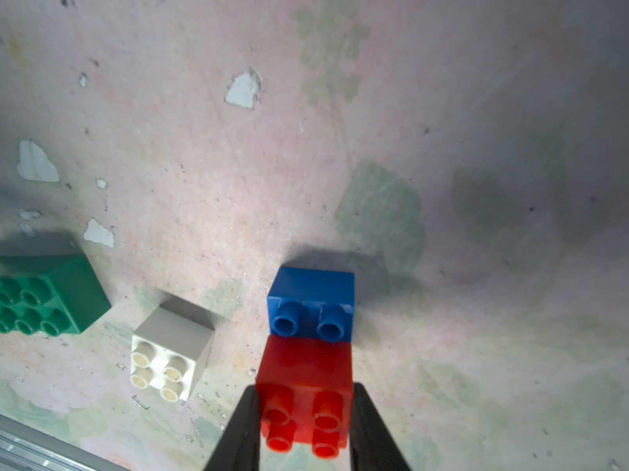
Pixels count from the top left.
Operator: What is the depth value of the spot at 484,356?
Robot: Its depth is about 11.9cm.
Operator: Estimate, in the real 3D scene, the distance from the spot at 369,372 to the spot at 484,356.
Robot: Looks like 5.0cm.
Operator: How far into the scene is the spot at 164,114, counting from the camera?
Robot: Depth: 9.4cm.
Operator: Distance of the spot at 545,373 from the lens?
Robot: About 11.9cm.
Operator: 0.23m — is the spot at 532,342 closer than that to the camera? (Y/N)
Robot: Y
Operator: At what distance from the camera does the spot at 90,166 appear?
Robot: It's about 10.5cm away.
